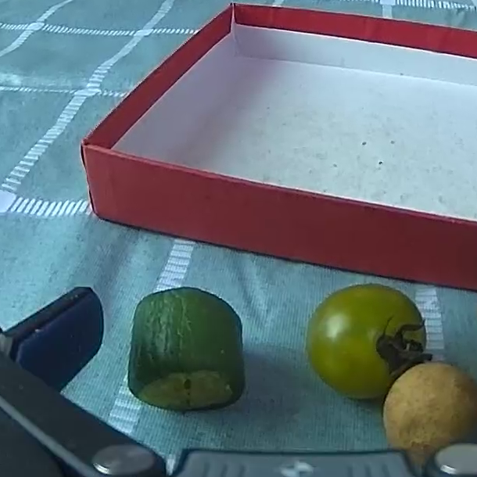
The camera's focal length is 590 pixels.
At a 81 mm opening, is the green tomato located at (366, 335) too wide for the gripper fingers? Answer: No
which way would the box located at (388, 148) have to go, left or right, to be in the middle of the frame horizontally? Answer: left
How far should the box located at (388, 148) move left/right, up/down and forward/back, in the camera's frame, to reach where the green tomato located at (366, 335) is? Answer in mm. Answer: left 26, down 51 and back 131
